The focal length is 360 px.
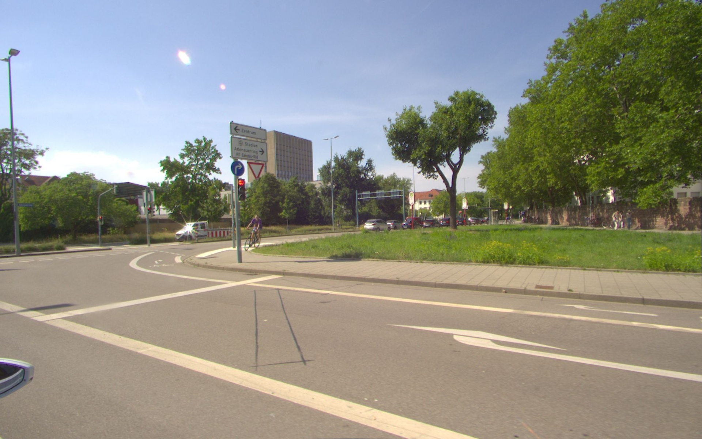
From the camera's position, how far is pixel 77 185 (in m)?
41.2

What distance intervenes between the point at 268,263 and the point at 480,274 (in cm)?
759

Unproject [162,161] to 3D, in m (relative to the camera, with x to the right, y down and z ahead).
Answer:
(-28.46, -9.34, 53.92)

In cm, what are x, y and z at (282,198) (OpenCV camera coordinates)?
(-1391, -538, 7228)

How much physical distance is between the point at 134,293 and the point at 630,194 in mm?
38596

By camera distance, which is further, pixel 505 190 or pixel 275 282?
pixel 505 190

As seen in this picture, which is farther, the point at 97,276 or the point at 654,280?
the point at 97,276

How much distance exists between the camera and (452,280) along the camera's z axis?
29.4ft

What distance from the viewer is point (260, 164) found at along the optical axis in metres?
14.5

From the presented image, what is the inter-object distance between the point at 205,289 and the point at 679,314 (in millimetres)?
9681

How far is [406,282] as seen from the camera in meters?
9.18

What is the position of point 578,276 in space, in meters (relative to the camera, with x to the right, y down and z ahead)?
(5.67, 1.20, 8.95)

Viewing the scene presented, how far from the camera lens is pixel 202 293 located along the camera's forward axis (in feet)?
27.6

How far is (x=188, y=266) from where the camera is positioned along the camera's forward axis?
14189mm

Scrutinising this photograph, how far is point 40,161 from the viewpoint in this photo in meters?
59.7

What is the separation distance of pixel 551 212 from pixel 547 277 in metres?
46.8

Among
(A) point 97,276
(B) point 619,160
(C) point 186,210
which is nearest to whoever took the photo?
(A) point 97,276

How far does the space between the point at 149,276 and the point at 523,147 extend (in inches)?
1549

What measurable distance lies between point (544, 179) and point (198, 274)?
38.5m

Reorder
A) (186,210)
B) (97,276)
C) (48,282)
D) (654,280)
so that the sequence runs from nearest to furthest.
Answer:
(654,280)
(48,282)
(97,276)
(186,210)

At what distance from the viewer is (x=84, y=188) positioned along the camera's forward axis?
4117 centimetres

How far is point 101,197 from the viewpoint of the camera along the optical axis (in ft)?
125
